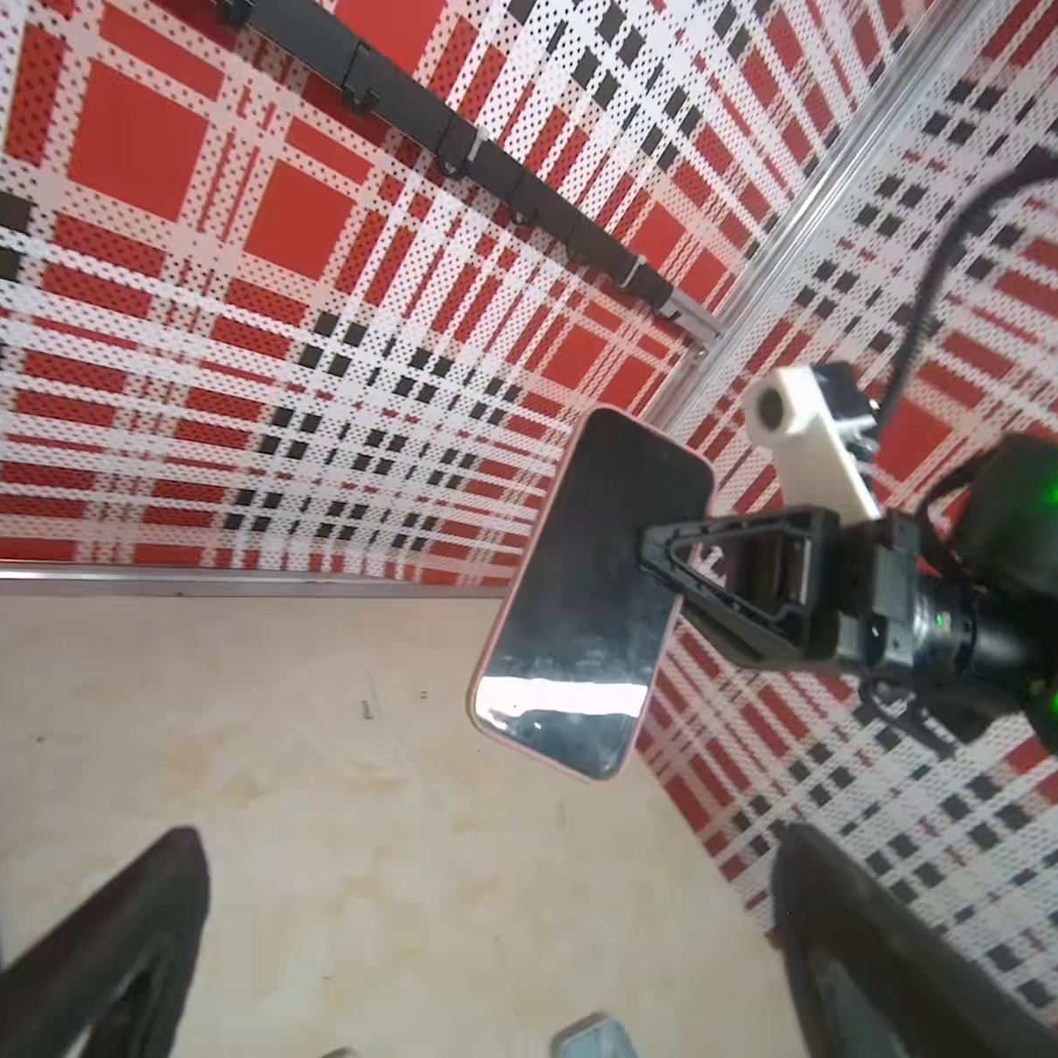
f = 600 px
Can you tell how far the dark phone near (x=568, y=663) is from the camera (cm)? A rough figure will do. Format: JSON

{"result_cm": 26}

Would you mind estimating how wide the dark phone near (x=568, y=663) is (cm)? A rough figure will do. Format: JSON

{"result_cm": 7}

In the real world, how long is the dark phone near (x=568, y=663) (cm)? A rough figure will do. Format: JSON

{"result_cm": 15}

